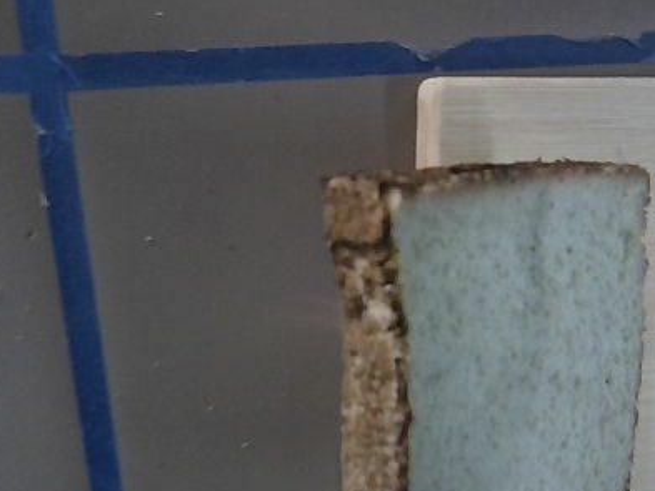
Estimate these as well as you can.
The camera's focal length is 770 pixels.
From the camera's point of view, which is nearer: the spot at pixel (x=102, y=94) or the dark-crusted white bread slice at (x=517, y=371)? Return JSON.
Answer: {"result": "dark-crusted white bread slice at (x=517, y=371)"}
i need the depth for the spot at pixel (x=212, y=471)
I need it in m. Return JSON.
Answer: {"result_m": 0.253}
What's the range from the camera to the spot at pixel (x=4, y=338) in m? Return JSON.
Answer: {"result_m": 0.232}
Checking: how far is the spot at pixel (x=360, y=114) from my camera right now in m? Return JSON.
Answer: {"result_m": 0.239}
